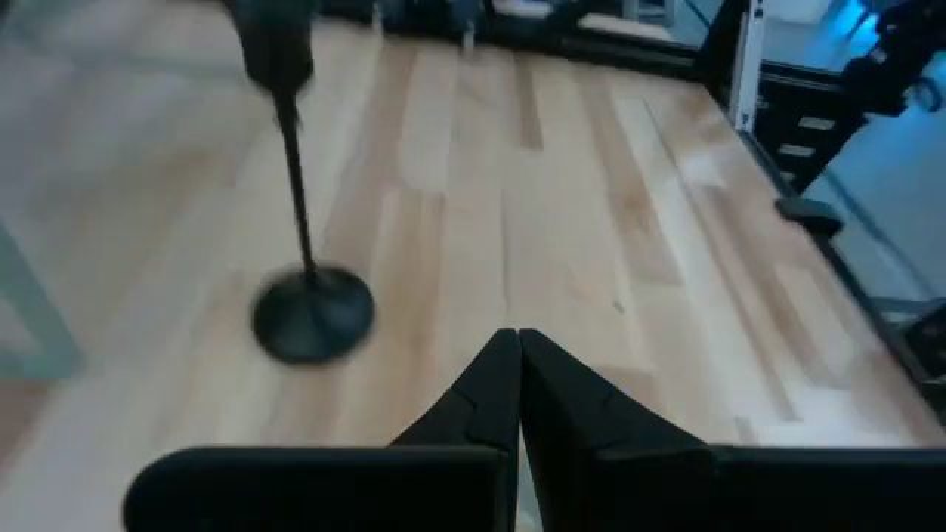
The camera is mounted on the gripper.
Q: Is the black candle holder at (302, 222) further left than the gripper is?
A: Yes.
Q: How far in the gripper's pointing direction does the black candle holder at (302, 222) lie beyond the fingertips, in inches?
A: 5.0
